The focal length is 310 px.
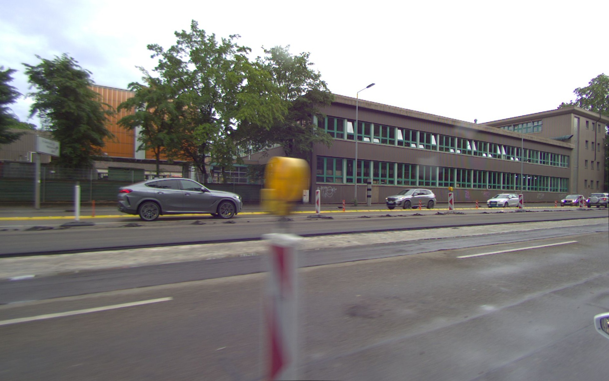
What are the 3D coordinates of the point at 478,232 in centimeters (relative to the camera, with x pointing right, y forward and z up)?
(566, 1029, -126)

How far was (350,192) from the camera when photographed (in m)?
32.4

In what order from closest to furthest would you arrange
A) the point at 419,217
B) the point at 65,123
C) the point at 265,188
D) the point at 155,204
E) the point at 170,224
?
the point at 170,224 → the point at 155,204 → the point at 419,217 → the point at 65,123 → the point at 265,188

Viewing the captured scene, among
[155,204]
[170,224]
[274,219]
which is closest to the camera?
[170,224]

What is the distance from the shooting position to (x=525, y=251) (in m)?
7.22

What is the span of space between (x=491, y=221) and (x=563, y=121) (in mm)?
60566

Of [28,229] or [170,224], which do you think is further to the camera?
[170,224]

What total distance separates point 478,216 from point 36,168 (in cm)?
2814

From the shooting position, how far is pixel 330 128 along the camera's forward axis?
3128cm

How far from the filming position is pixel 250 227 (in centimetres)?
918

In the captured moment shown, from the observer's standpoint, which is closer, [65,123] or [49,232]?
[49,232]

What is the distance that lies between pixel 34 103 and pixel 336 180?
23903mm

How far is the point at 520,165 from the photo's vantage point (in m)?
49.2

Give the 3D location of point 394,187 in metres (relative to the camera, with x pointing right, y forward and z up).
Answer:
(10.04, 35.61, 0.56)

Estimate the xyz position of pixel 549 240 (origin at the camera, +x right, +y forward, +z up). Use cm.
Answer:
(686, 884, -131)

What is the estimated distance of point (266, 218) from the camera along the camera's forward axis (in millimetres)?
11141

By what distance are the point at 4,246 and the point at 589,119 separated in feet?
278

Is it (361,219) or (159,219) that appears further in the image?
(361,219)

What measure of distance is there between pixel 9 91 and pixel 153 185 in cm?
1529

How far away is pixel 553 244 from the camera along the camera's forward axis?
7668 mm

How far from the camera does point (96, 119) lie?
2265 cm

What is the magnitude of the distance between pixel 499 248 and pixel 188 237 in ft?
24.7

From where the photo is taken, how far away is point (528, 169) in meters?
50.4
